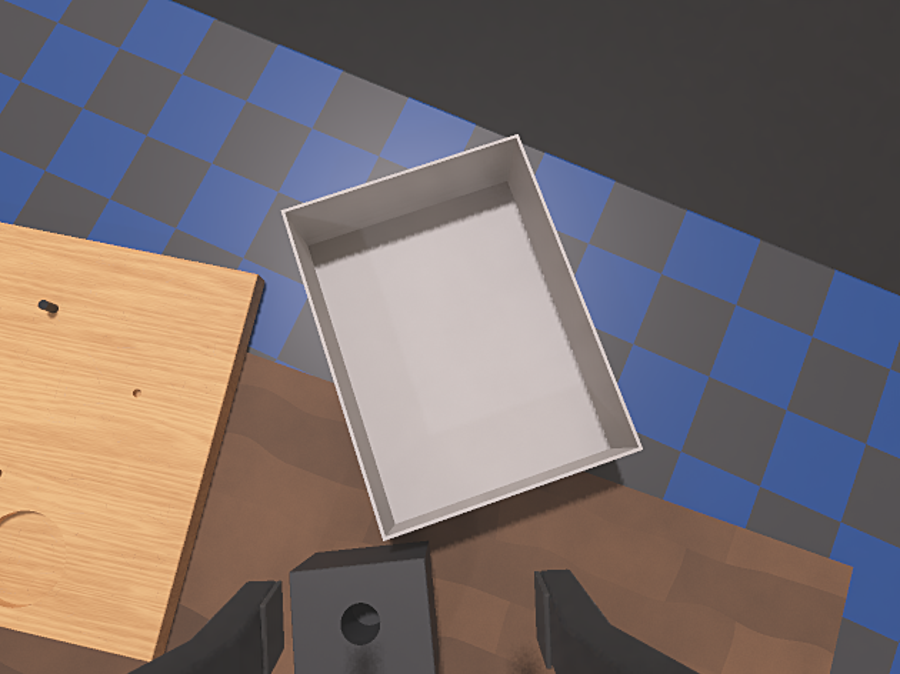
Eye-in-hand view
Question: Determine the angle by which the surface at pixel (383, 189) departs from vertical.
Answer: 0 deg

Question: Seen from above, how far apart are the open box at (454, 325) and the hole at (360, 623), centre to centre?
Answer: 15cm

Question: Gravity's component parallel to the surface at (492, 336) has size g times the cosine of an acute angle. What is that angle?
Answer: 90 deg

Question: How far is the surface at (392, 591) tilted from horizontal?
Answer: 0 deg

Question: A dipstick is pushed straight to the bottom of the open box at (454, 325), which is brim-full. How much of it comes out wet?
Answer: 5cm

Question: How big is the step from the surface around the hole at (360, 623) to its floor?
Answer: 3cm

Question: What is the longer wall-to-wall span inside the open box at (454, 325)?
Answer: 17cm

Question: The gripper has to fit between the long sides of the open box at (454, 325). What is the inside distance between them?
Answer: 13cm

